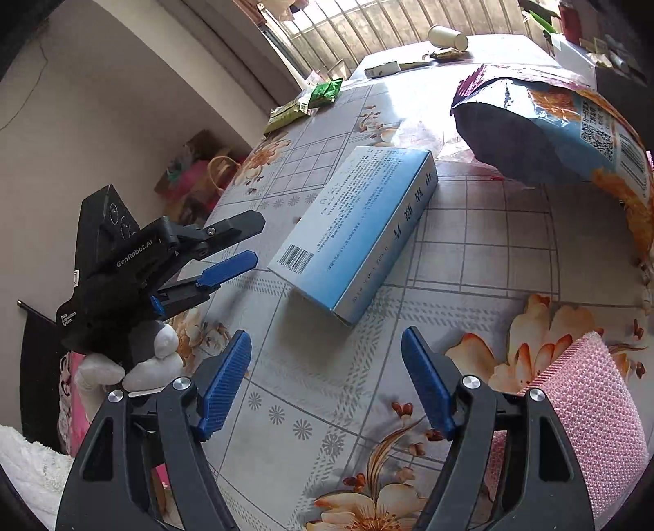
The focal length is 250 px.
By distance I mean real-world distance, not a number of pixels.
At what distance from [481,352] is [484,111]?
5.51 inches

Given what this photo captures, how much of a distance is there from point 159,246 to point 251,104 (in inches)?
48.47

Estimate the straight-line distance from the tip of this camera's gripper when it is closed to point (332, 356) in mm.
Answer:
36

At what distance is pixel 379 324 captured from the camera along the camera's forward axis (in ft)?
0.502

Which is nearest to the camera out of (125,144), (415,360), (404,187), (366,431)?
(415,360)

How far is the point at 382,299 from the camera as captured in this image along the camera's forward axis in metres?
0.160

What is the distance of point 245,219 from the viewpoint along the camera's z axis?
164 millimetres

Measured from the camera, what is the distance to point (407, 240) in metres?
0.168

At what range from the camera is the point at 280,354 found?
0.181 m

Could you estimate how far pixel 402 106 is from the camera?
25.3 centimetres

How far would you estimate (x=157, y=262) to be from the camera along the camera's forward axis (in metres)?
0.120

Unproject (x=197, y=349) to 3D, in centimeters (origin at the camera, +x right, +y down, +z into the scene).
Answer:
(-13.7, 8.5, 23.6)

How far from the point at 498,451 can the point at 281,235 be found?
0.249m

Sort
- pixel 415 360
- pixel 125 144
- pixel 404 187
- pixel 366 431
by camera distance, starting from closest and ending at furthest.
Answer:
pixel 415 360 → pixel 366 431 → pixel 404 187 → pixel 125 144

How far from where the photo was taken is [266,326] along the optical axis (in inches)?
7.93

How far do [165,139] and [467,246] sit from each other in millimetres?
1566

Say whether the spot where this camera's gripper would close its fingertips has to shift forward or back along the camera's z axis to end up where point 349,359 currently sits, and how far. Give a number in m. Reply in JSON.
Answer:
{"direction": "forward", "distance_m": 0.023}

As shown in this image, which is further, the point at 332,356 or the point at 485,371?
the point at 332,356

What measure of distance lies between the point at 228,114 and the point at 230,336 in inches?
43.72

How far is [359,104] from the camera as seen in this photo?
0.309 meters

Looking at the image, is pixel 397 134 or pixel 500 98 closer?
pixel 500 98

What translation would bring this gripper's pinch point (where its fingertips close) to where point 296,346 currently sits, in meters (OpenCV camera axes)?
(-0.022, 0.019, 0.048)

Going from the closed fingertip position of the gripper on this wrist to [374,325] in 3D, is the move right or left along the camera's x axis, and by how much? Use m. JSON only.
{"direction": "right", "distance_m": 0.030}

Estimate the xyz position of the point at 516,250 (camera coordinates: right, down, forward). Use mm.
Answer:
(119, -12, 123)

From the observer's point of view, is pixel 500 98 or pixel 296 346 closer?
pixel 500 98

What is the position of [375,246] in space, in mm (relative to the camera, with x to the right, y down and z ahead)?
(29, -14, 144)

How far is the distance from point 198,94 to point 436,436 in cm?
125.3
